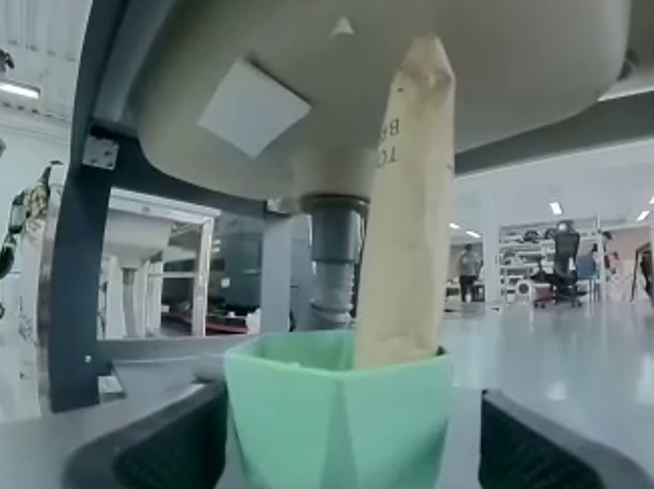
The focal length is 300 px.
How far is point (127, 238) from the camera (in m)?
0.723
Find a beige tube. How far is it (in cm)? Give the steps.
Location: (407, 202)
Endpoints: (371, 198), (449, 206)
Apparent size = sqrt((449 - 371)^2 + (206 - 198)^2) = 78 px
Physical size ≈ 2.6 cm
Depth = focal length * physical size / apparent size = 300 * 2.6 / 78 = 10.0 cm
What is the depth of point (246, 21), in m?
0.134
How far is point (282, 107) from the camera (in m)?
0.180
